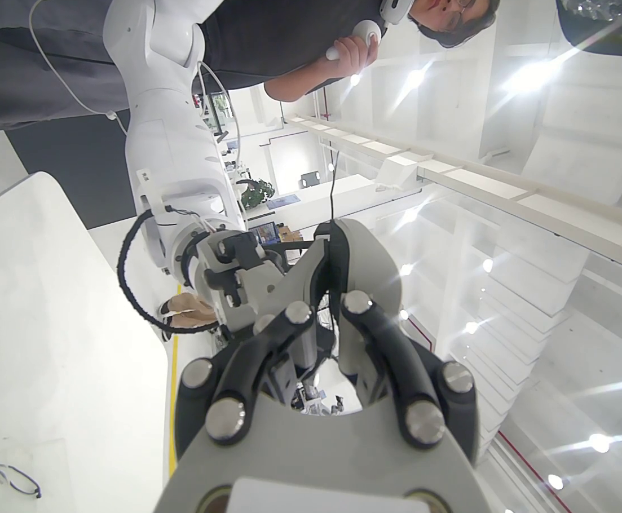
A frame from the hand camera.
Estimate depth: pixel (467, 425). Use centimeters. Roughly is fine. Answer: I'd estimate 6 centimeters.
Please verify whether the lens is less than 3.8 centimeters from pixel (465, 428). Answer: Nope
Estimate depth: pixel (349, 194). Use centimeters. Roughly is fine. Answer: Around 425 centimeters.
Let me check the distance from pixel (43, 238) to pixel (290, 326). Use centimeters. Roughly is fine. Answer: About 59 centimeters apart.
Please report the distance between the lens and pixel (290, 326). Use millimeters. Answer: 84 millimeters from the camera.
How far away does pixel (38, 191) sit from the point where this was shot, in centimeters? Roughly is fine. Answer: About 46 centimeters.
